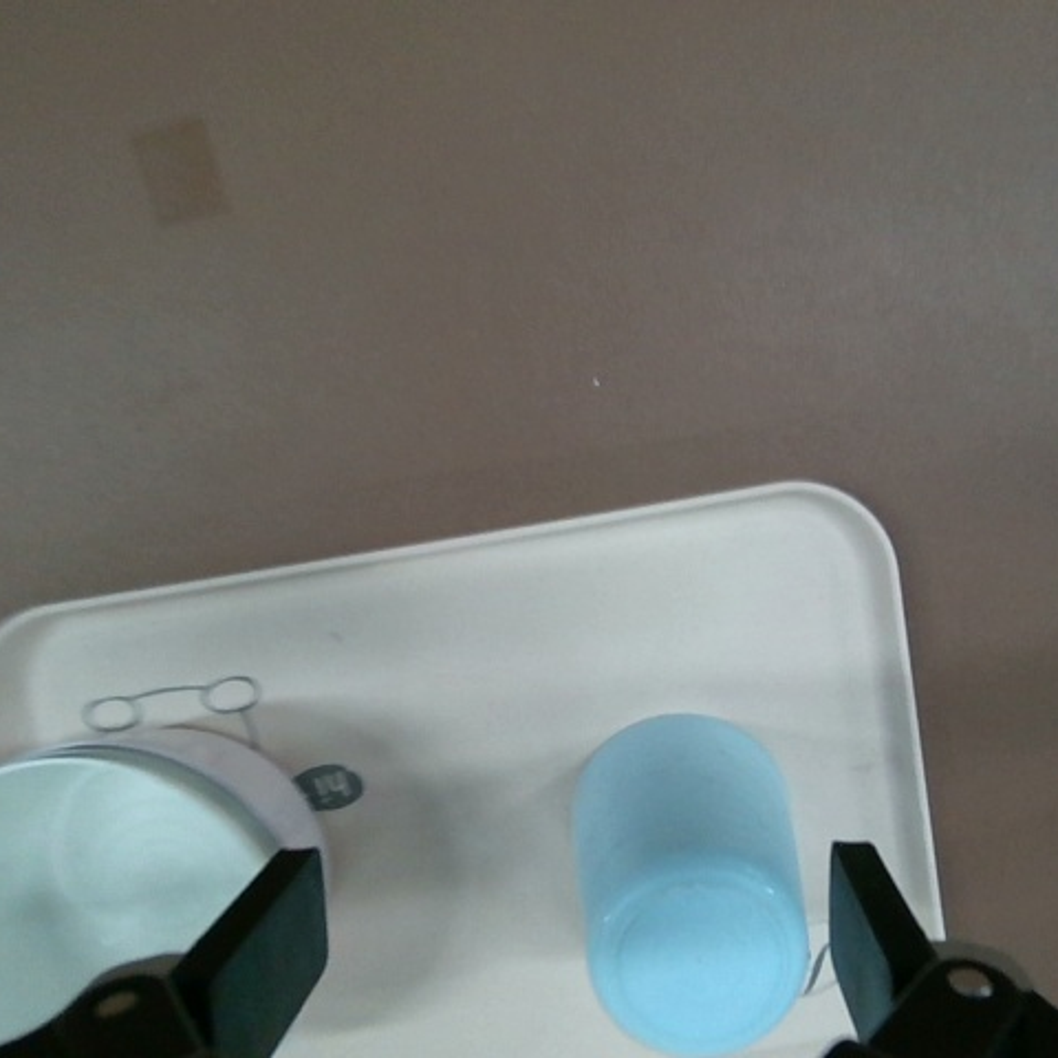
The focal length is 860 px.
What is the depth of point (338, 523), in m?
0.281
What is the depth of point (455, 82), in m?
0.266
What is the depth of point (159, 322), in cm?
27.3
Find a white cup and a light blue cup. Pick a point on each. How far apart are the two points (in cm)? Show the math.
White cup: pixel (56, 884), depth: about 27.5 cm
Light blue cup: pixel (688, 904), depth: about 20.8 cm
Difference in the image plane: about 20.2 cm
Depth difference = 27.5 - 20.8 = 6.7 cm
Distance = sqrt(difference in the image plane^2 + depth difference^2) = sqrt(20.2^2 + 6.7^2) = 21.3 cm
